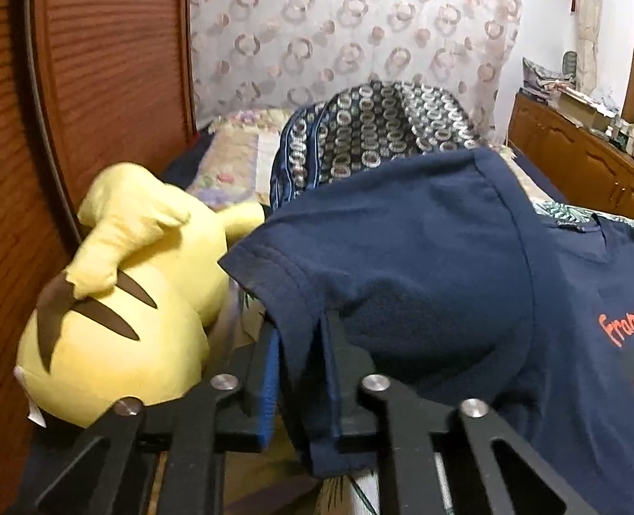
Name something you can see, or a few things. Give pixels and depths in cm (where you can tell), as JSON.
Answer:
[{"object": "yellow plush", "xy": [127, 310], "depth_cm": 29.3}, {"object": "navy shirt", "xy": [595, 310]}]

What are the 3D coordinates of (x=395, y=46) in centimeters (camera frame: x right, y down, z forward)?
(49.8, -128.1, 162.4)

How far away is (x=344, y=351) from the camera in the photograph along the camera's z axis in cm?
9.4

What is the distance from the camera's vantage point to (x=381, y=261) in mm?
148

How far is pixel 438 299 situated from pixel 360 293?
1.36 inches

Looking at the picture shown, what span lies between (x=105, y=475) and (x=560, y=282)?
0.205 meters

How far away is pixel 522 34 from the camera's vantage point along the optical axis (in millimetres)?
1466

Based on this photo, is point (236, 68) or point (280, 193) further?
point (236, 68)

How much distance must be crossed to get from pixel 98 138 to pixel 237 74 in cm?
147.7

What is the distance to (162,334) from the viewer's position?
12.43 inches

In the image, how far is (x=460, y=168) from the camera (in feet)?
0.677

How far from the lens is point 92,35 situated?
391 millimetres

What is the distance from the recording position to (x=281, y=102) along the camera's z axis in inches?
71.95

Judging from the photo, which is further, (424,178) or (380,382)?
(424,178)

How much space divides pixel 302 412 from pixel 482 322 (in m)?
0.087

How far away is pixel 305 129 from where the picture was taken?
10.81 inches

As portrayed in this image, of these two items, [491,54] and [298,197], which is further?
[491,54]

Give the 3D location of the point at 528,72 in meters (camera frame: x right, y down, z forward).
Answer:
(1.501, -1.258, 1.597)
